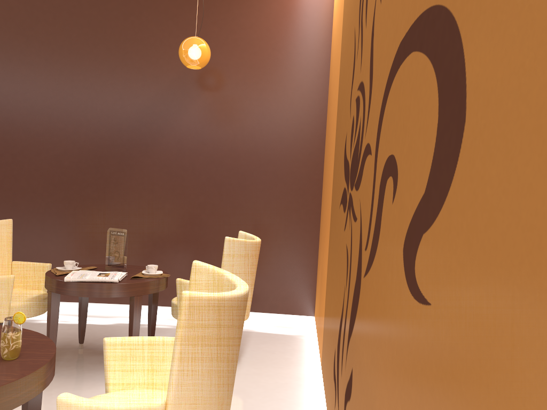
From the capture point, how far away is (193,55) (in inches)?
170

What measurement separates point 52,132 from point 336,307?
149 inches

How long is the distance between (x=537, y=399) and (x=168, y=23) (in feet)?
17.0

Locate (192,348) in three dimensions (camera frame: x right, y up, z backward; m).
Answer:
(-0.25, -0.44, -1.44)

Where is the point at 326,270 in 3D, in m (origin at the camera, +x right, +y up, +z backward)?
(0.40, -0.49, -3.53)

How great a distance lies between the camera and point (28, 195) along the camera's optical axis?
16.0 feet

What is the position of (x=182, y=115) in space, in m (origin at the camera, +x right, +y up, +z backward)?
(-0.96, 0.95, -5.01)

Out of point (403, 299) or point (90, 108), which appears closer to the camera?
point (403, 299)

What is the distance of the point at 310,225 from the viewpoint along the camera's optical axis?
4984 millimetres

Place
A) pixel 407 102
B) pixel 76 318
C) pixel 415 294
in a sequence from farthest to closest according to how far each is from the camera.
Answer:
pixel 76 318, pixel 407 102, pixel 415 294

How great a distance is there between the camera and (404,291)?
1005mm

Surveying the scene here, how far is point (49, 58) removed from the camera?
489cm

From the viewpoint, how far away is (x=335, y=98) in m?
3.78

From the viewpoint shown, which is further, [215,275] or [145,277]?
[145,277]

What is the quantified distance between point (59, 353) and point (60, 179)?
1.95m

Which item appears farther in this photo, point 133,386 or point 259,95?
point 259,95

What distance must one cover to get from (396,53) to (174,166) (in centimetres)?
398

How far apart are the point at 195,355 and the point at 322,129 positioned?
3808mm

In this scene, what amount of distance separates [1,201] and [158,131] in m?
1.74

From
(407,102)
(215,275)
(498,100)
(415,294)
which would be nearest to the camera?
(498,100)

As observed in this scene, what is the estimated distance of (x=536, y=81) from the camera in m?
0.48

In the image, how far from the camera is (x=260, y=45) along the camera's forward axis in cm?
499

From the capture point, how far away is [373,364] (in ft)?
4.36
